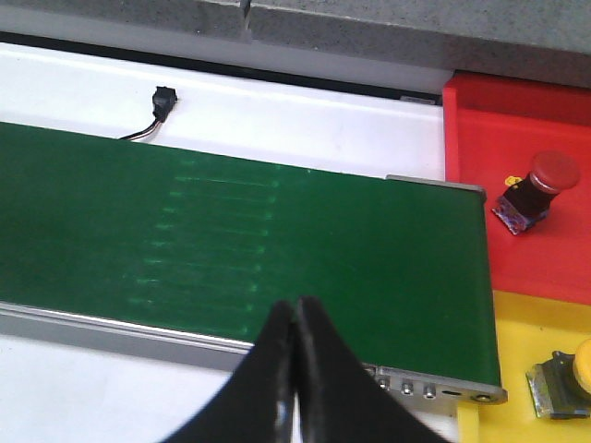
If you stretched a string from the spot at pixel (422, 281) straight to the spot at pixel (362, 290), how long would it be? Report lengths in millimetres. Approx. 43 millimetres.
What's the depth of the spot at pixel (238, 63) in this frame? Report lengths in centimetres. Approx. 52.5 centimetres.
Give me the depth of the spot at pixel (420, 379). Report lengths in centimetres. Approx. 27.6 centimetres.
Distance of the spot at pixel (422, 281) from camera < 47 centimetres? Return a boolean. True
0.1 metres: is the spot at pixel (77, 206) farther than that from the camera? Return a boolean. True
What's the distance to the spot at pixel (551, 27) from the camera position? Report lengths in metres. Approx. 0.446 metres.
